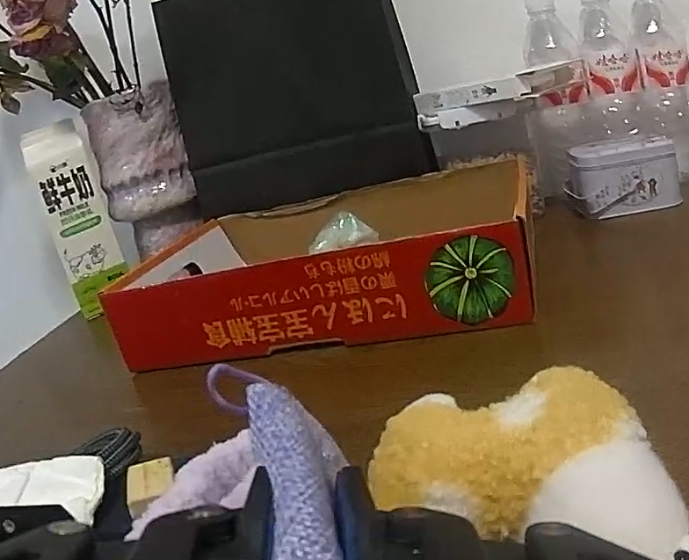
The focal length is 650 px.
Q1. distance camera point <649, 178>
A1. Around 57.9 cm

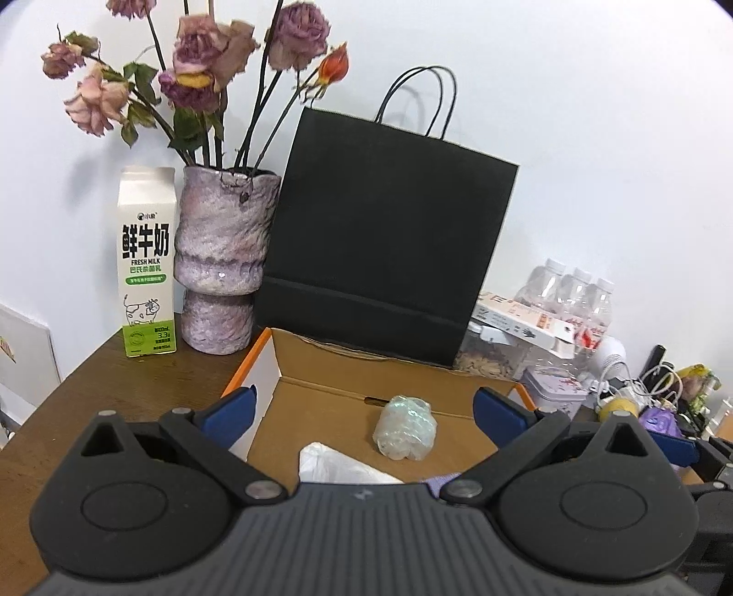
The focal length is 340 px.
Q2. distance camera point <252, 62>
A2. Around 38.3 cm

